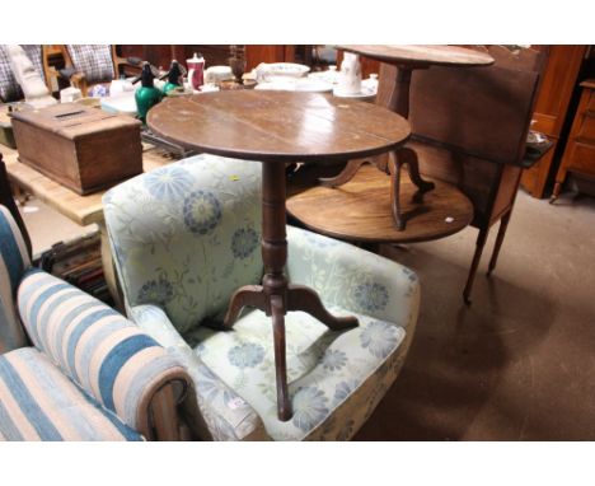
Prompt: From where this photo was taken, how far away is the dark wooden leg foot seen at (280, 358)? Answer in a sentence.
Response: The photo places the dark wooden leg foot seen at (280, 358) at a depth of 2.00 m.

Prompt: Estimate the camera's range to the chair back cushion seen at (187, 236). Answer in a sentence.
Response: The z-distance from the camera to the chair back cushion seen at (187, 236) is 2.09 m.

Prompt: I'd like the distance from the camera to point (351, 66). Answer in a sentence.
Response: Measured from the camera, point (351, 66) is 2.68 m away.

Prompt: Which is further off, the white ceramic plate seen at (296, 85) or the chair seat cushion seen at (312, 369)? Answer in a sentence.
Response: Of the white ceramic plate seen at (296, 85) and the chair seat cushion seen at (312, 369), the more distant from the viewpoint is the white ceramic plate.

